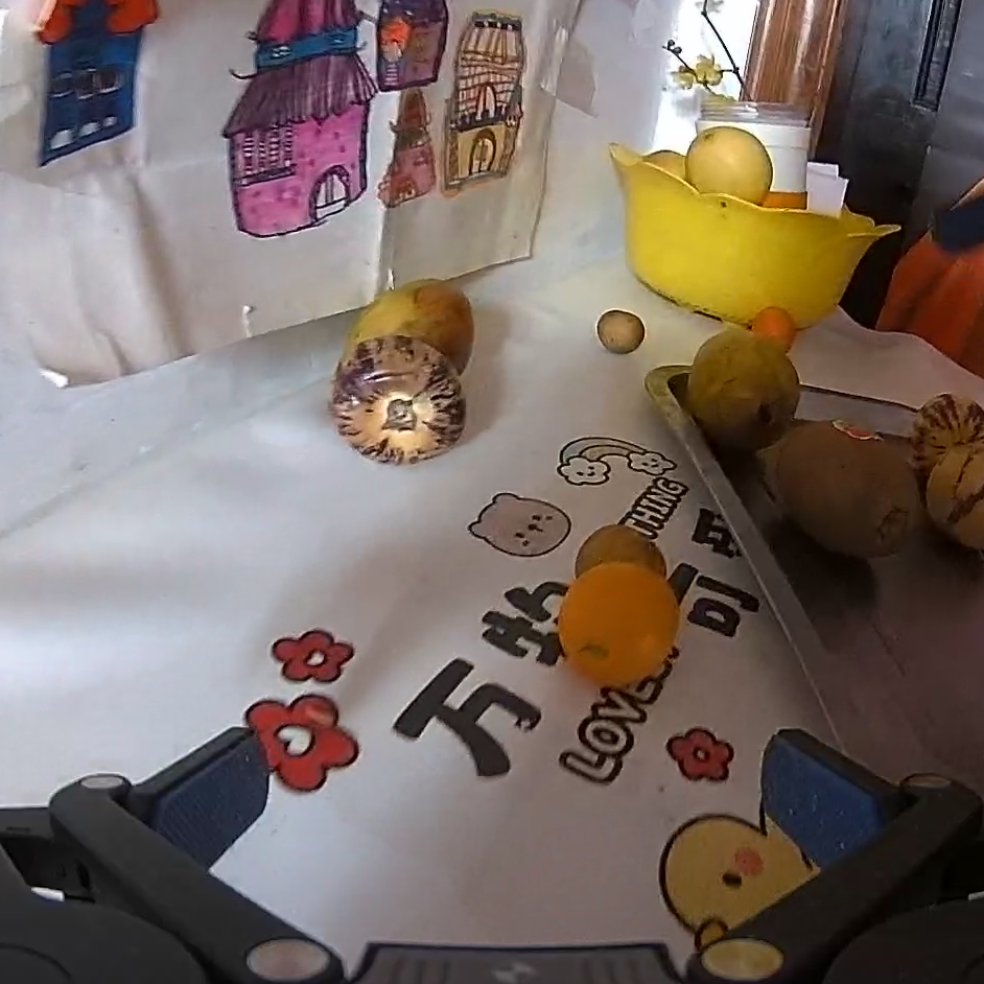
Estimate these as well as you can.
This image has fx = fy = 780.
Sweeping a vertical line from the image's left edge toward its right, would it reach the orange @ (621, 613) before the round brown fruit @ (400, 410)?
No.

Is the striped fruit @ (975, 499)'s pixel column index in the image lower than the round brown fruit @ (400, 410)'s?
No.

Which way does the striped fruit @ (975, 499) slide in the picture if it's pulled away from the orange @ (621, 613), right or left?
Right.

